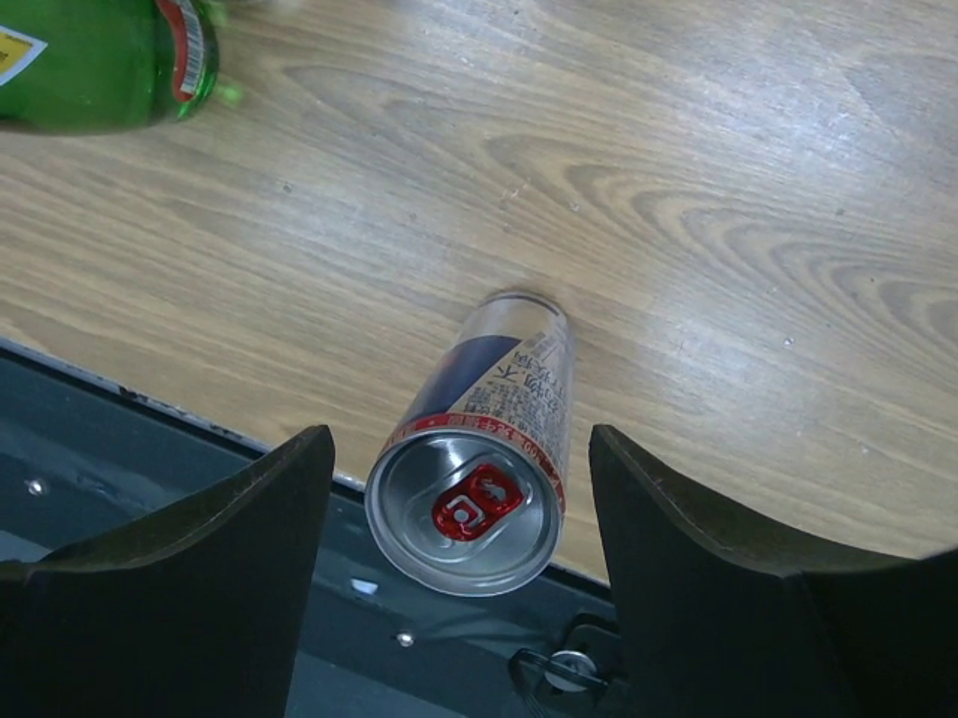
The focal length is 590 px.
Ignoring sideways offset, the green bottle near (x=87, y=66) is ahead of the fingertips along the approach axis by 10.9 cm.
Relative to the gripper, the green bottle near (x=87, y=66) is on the left.
